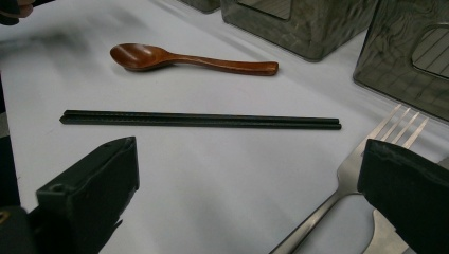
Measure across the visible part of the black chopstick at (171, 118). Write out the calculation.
True size ≈ 24.1 cm
Edge pixels: (61, 116), (339, 123)
Apparent size = √((339 - 61)² + (123 - 116)²) = 278 px
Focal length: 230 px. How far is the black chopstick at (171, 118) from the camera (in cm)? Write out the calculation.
Depth = focal length · true size / apparent size = 230 · 24.1 / 278 = 19.9 cm
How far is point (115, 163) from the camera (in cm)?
6.7
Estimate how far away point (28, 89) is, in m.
0.26
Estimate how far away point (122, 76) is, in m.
0.25
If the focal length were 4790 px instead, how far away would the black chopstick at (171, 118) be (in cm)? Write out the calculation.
Depth = focal length · true size / apparent size = 4790 · 24.1 / 278 = 415.2 cm
